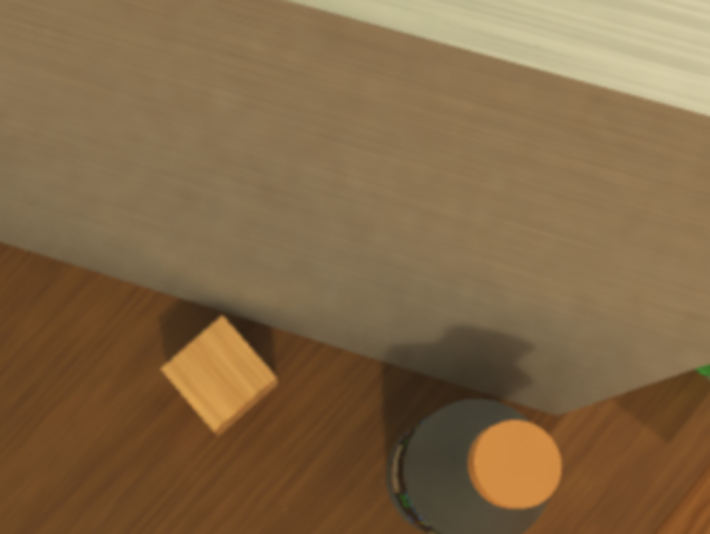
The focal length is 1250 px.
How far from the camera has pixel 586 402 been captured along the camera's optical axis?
24.06 inches

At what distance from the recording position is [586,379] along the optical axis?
54.8cm

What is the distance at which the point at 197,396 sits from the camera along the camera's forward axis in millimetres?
640

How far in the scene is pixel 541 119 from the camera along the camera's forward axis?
0.255 m

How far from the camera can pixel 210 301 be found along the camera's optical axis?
2.186 feet

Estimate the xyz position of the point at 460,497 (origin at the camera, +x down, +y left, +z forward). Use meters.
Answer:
(0.090, -0.040, 0.507)

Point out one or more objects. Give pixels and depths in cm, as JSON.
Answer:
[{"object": "block", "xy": [220, 375], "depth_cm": 64.2}, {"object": "bottle", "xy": [472, 472], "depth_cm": 45.9}]

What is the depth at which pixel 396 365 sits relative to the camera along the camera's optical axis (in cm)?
68.9

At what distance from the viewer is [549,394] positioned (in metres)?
0.621

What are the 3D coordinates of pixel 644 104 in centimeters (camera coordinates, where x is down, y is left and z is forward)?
(-3.0, -5.2, 23.3)

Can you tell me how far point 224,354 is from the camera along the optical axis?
2.114 ft
